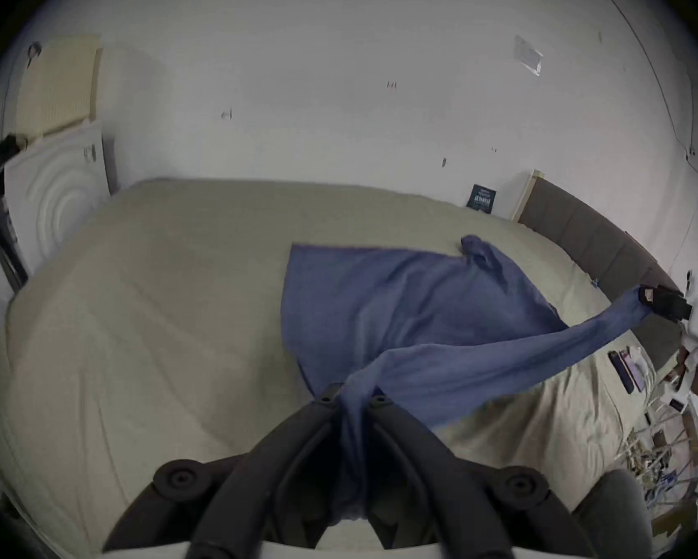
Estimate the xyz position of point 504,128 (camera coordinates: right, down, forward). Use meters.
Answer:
(0.784, -0.783, 0.869)

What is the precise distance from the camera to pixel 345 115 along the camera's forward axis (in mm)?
809

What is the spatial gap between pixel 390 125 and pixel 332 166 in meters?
0.308

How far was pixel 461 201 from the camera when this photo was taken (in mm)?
1128

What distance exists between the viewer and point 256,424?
0.201 meters

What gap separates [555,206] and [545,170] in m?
0.373

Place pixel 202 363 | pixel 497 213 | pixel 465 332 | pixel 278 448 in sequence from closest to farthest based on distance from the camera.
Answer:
pixel 278 448
pixel 202 363
pixel 465 332
pixel 497 213

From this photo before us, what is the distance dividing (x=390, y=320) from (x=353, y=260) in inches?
5.99

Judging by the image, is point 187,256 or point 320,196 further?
point 320,196

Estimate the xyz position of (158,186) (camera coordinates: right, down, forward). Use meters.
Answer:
(-0.753, -0.376, 0.691)

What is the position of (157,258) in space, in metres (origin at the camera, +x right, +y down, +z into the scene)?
(-0.371, -0.044, 0.359)

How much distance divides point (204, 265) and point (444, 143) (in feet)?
3.540

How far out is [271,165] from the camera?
0.893m

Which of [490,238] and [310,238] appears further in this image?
[490,238]

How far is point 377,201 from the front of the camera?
32.04 inches

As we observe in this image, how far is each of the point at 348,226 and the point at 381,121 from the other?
0.601 meters

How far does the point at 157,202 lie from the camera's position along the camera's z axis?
1.827 ft

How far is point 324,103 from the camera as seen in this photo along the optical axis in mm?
767

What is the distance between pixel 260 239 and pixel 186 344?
0.272 m

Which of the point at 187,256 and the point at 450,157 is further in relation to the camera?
the point at 450,157

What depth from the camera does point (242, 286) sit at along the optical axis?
1.140 feet

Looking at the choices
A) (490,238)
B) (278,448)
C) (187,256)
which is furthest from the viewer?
(490,238)

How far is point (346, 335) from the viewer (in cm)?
30.7
